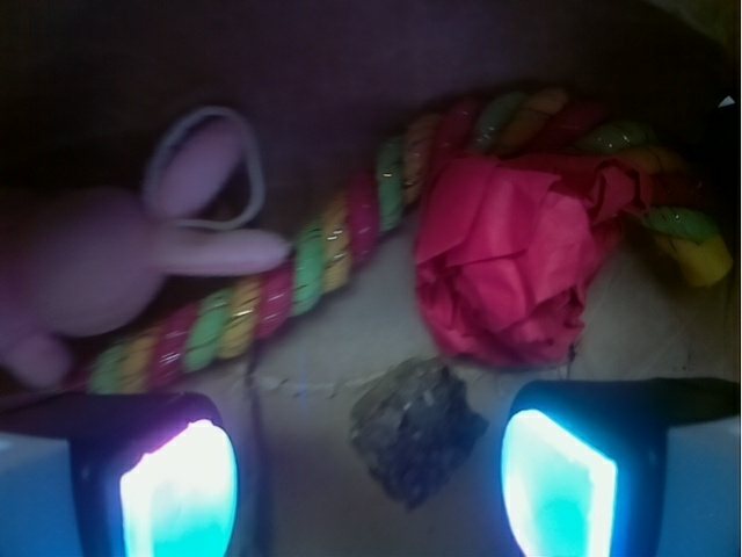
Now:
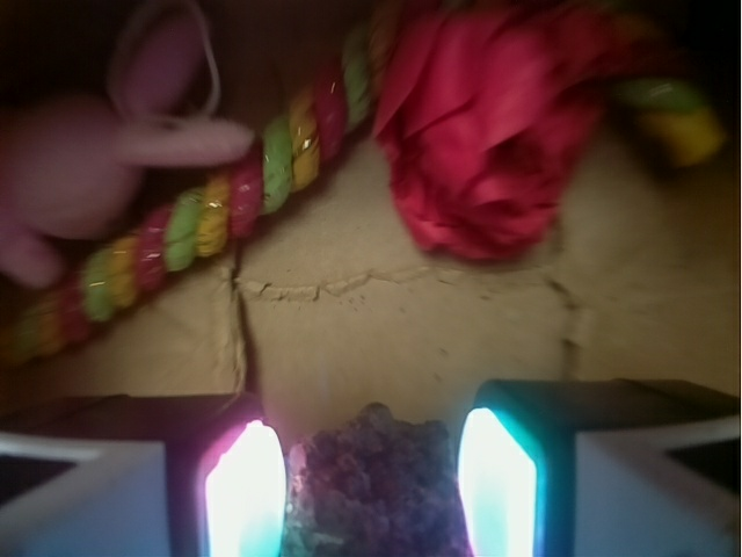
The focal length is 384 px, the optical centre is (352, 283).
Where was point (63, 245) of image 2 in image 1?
[74, 343]
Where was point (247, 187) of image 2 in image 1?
[278, 294]
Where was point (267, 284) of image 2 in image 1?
[284, 380]
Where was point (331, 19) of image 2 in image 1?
[364, 126]
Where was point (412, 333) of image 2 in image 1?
hidden
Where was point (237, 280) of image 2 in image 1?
[253, 374]
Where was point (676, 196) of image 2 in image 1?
[681, 304]
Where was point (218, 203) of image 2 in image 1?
[248, 310]
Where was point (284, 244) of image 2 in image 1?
[303, 339]
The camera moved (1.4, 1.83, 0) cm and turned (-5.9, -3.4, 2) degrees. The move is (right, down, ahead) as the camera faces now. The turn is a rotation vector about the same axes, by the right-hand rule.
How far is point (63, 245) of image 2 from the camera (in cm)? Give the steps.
Same point in image 1: (74, 343)
Lens distortion: too large to triangulate
Depth ≈ 10.3 cm
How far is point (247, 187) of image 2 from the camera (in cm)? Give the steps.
Same point in image 1: (278, 294)
Lens distortion: small
Without the rotation = (278, 294) rotated by (5.9, 3.4, -2) degrees = (301, 257)
Shift in y = 257 - 187 = 70 px
Pixels from centre = 257 - 283 = -26 px
Depth = (focal length * move down - pixels from centre * move ahead) / shift = (384 * 1.83 - (-26) * 0) / 70 = (702.72 - 0) / 70 = 702.72 / 70 = 10.0 cm
